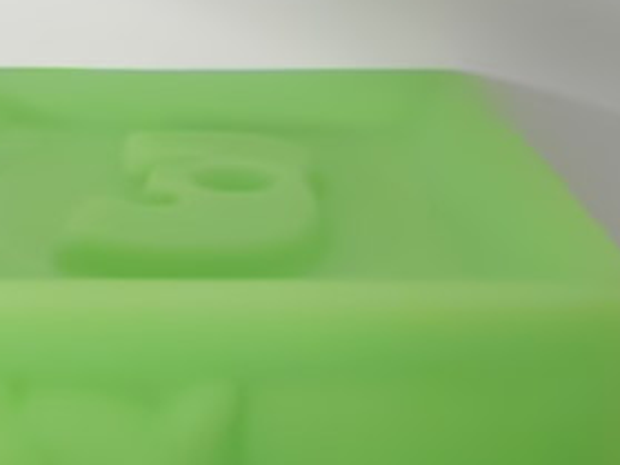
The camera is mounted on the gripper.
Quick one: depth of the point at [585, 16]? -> 11.2 cm
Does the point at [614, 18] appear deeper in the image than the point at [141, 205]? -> yes
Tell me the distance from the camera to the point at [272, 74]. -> 11.1 cm
